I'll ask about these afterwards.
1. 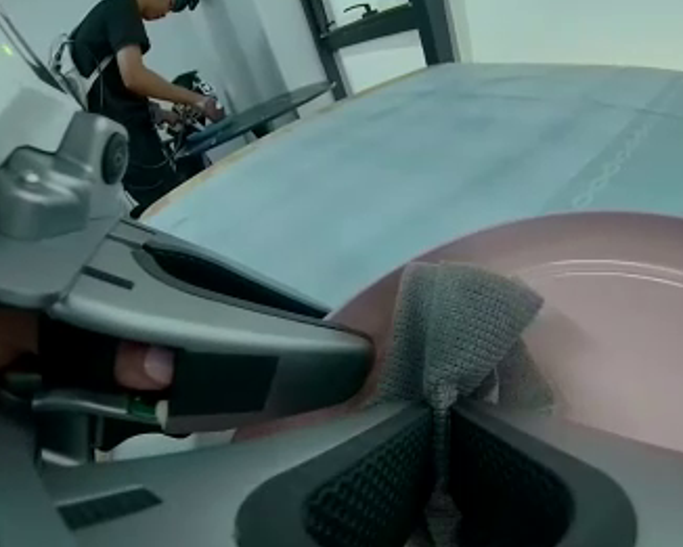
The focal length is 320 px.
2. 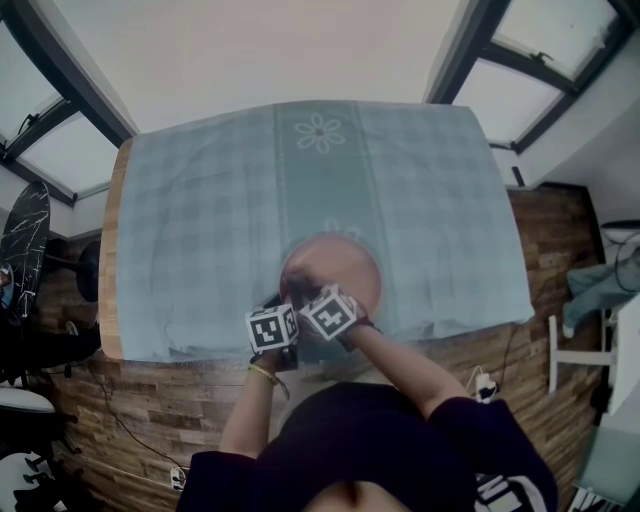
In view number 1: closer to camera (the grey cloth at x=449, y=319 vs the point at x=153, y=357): the point at x=153, y=357
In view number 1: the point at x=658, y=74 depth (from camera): 26.0 centimetres
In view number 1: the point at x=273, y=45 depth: 158.7 centimetres
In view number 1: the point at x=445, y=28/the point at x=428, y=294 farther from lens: the point at x=445, y=28
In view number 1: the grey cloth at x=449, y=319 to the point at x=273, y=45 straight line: 201.4 centimetres
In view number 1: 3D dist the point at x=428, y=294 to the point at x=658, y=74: 54.6 centimetres
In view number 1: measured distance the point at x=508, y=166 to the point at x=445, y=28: 108.3 centimetres
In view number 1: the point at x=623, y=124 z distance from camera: 20.7 centimetres
